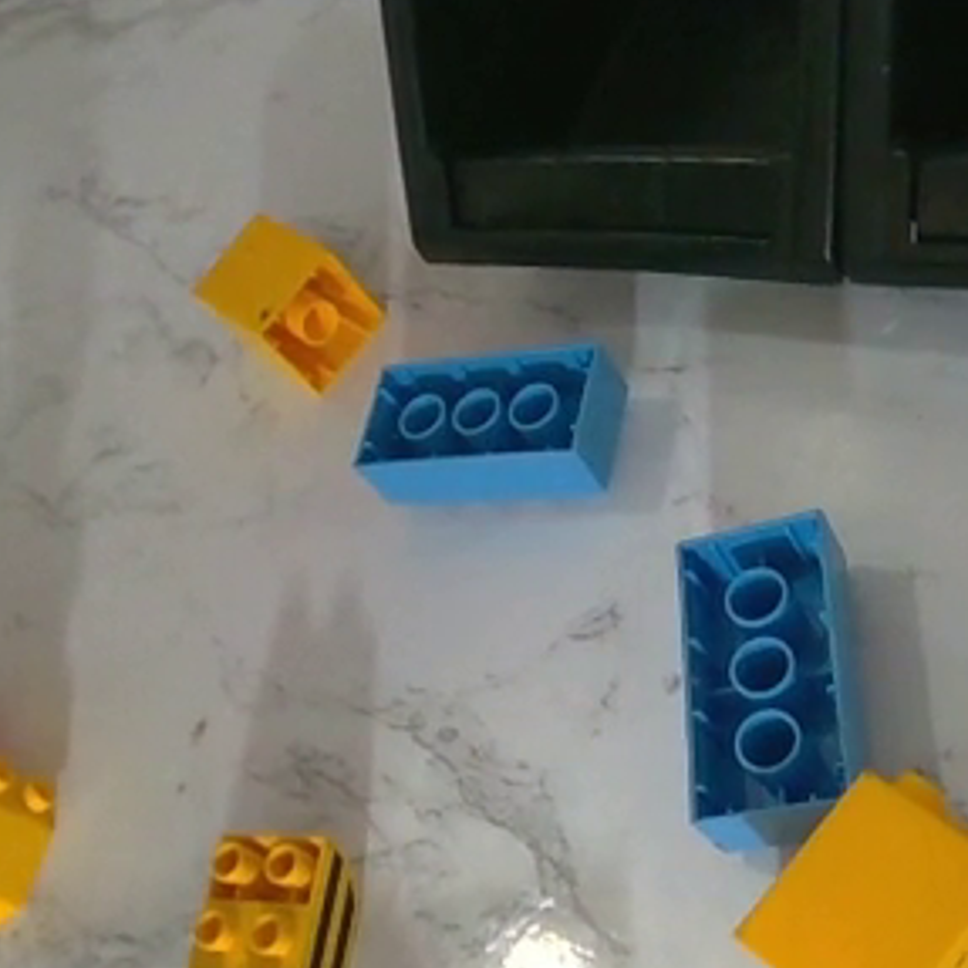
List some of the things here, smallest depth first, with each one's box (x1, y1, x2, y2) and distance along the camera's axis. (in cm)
blue toy brick: [678, 509, 867, 850], 26.1 cm
blue toy brick: [354, 344, 627, 506], 32.0 cm
yellow toy brick: [196, 216, 385, 395], 37.2 cm

